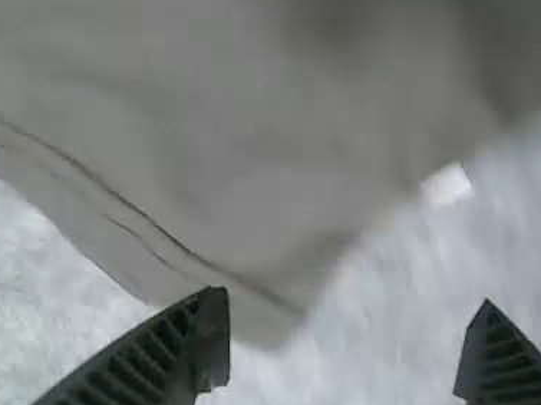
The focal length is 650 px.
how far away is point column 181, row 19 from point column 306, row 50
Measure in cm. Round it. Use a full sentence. As the crow flies, point column 306, row 50 to point column 181, row 19 is 4 cm.
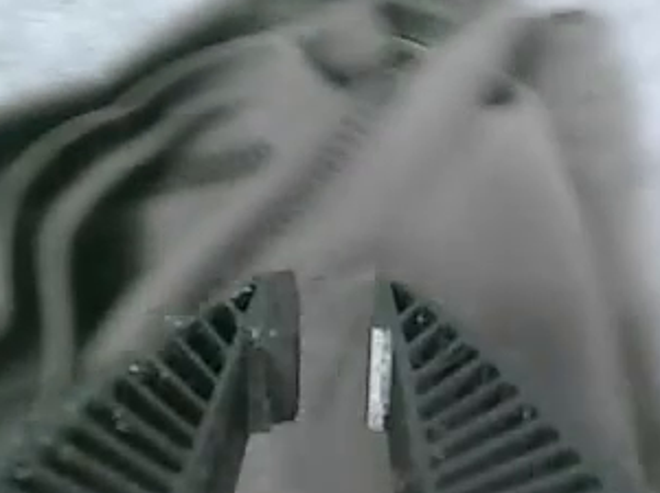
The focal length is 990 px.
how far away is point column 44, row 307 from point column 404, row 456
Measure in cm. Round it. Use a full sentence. As the crow flies, point column 404, row 456 to point column 44, row 307 is 11 cm.
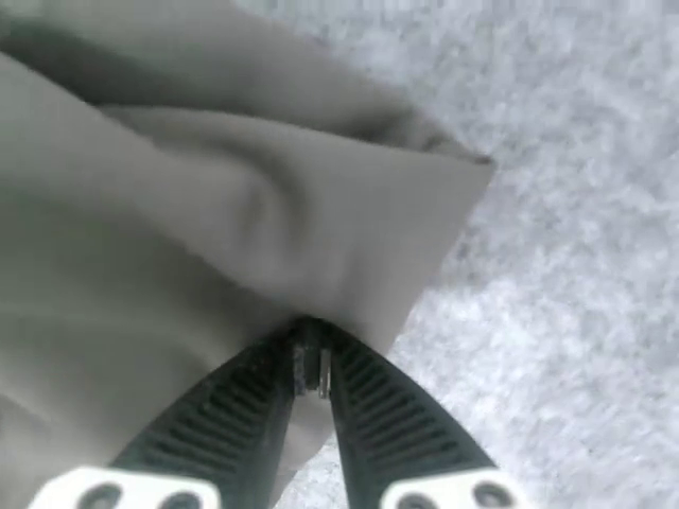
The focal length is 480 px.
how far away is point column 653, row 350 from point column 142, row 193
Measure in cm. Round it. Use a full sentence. As the crow flies, point column 142, row 193 to point column 653, row 350 is 14 cm.
